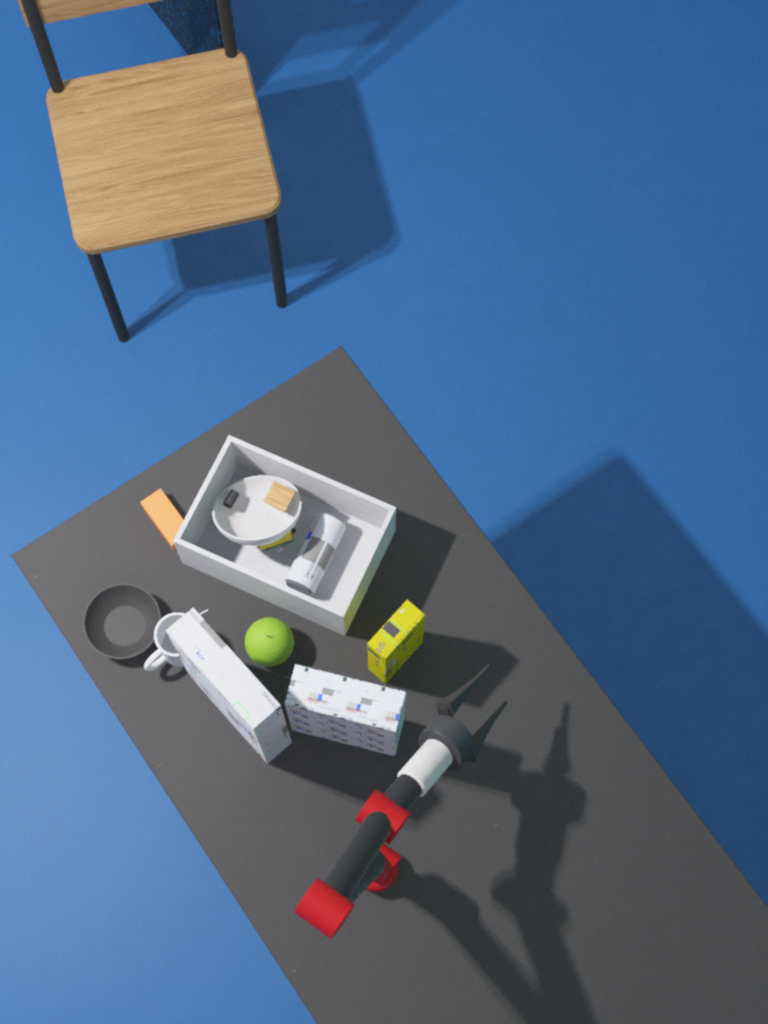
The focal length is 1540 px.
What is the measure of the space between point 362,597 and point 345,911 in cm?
68.3

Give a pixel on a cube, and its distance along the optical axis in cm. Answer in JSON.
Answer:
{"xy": [279, 496], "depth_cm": 249.5}

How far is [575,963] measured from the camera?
93.44 inches

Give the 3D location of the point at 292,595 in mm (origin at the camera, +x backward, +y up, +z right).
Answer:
(-2447, -132, -145)

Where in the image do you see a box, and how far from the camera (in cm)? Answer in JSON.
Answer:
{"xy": [230, 685], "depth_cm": 221.9}

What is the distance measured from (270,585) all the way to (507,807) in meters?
0.52

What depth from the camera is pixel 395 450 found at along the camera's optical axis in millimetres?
2647

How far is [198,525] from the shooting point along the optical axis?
2549 millimetres

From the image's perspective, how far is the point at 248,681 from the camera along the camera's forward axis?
222.1cm

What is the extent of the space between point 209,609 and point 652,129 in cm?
192.7

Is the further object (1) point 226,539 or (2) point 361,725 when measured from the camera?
(1) point 226,539

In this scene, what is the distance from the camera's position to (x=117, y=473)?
351.8 centimetres

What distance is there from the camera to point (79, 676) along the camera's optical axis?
11.039 ft

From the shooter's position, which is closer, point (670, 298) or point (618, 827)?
point (618, 827)

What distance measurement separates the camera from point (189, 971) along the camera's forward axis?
124.60 inches

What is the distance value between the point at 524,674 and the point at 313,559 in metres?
0.39

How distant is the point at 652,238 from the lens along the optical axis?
3.72 meters

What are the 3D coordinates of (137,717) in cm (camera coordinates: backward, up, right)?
(-249.6, -33.2, -39.8)

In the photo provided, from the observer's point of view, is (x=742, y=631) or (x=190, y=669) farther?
(x=742, y=631)
